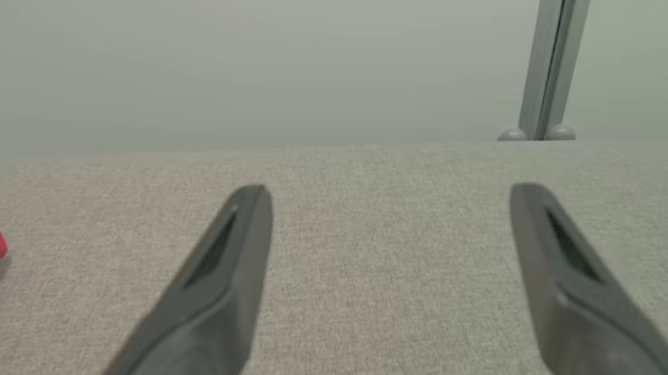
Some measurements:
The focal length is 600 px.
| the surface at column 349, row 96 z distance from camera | 735 millimeters |
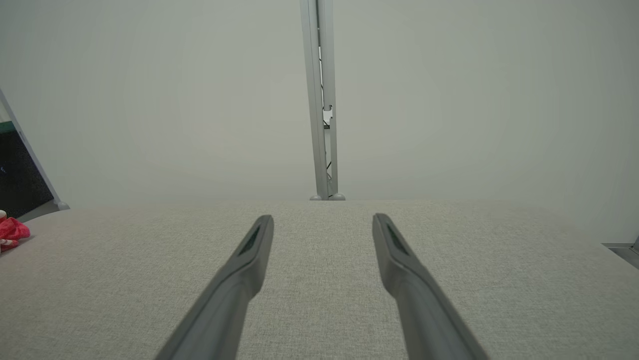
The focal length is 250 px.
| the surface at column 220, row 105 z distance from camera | 676 millimeters |
